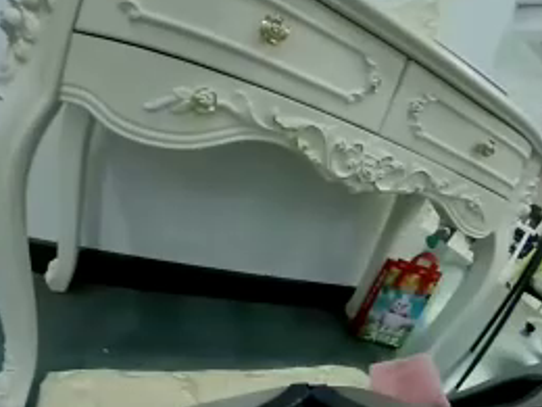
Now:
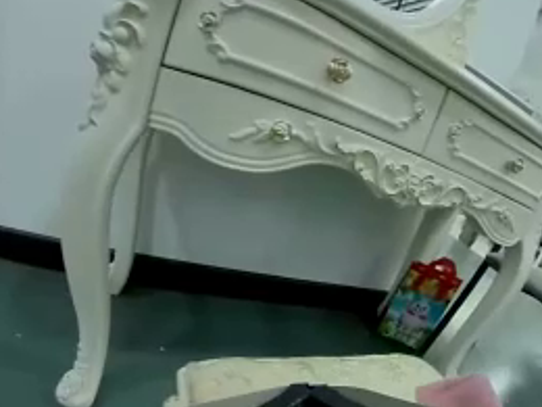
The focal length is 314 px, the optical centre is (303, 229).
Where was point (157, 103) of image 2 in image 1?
[68, 72]
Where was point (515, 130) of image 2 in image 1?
[486, 109]
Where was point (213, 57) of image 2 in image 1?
[125, 16]
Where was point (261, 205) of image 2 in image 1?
[216, 195]
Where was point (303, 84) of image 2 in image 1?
[232, 46]
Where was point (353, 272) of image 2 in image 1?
[318, 267]
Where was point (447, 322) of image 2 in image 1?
[423, 318]
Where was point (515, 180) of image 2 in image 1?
[487, 165]
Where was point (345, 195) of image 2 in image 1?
[303, 183]
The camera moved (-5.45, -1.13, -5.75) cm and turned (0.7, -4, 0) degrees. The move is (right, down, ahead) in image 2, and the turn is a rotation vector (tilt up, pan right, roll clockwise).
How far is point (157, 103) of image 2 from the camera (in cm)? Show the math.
In image 1: (68, 72)
Lens distortion: too large to triangulate
Depth by eye ≈ 34.7 cm
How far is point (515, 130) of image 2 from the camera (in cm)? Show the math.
In image 1: (486, 109)
Lens distortion: too large to triangulate
Depth by eye ≈ 50.7 cm
